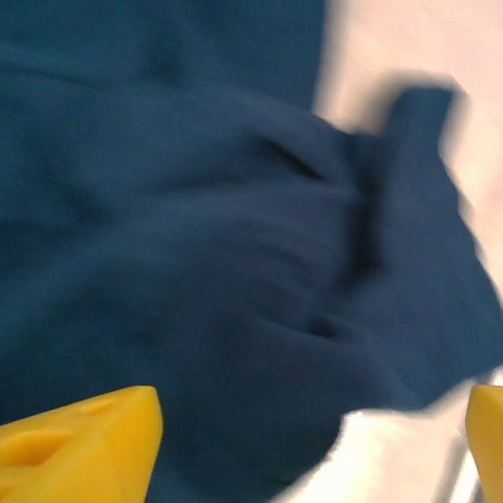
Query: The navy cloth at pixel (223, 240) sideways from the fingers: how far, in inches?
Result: Left 1.4in
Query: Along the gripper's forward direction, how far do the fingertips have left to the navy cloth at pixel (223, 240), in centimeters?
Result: 8.5cm
